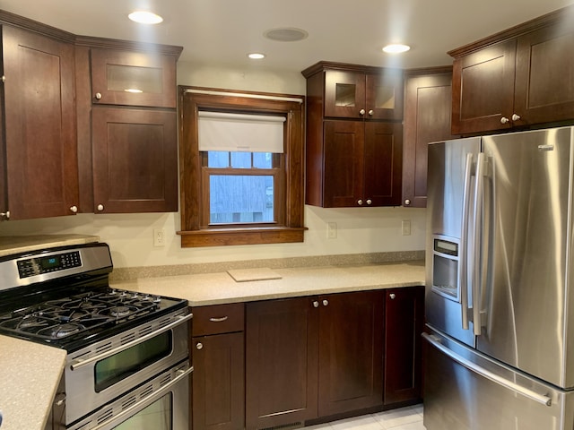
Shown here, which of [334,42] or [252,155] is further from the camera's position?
[252,155]

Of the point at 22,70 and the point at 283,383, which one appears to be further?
the point at 283,383

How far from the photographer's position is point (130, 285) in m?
2.51

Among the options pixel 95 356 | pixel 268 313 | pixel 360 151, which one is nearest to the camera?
pixel 95 356

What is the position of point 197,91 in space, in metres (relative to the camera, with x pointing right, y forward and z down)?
(-0.58, 2.72, -0.80)

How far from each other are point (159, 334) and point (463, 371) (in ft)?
5.04

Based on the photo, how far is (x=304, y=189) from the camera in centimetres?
304

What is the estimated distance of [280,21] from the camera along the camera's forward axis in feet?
6.63

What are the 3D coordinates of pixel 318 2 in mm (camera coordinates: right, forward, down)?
(137, 1796, -914)

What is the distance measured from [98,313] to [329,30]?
1783 mm

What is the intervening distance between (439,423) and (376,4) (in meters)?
2.20

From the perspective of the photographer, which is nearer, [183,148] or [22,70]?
[22,70]

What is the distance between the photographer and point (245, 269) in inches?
115

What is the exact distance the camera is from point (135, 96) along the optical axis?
2332mm

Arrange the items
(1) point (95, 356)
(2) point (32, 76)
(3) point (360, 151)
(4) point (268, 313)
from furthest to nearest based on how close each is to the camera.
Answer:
1. (3) point (360, 151)
2. (4) point (268, 313)
3. (2) point (32, 76)
4. (1) point (95, 356)

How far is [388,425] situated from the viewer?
2586 mm

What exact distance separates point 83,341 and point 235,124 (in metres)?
1.70

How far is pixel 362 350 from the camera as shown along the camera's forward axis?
260 cm

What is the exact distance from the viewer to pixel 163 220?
2.74 meters

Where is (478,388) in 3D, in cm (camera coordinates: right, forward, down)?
(94, 205, 85)

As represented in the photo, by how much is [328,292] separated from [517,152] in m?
1.24

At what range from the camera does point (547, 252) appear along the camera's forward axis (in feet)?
5.53

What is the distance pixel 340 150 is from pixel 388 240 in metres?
0.93
